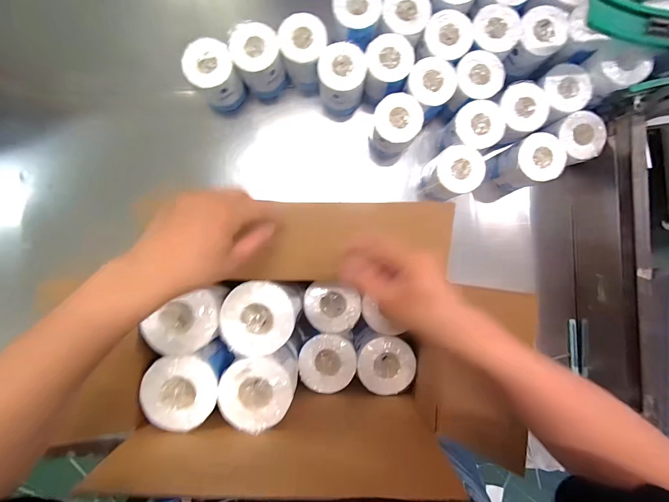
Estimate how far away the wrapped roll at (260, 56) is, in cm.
65.4
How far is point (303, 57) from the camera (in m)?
0.614
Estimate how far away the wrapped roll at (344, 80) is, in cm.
66.5
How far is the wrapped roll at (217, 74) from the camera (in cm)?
64.6
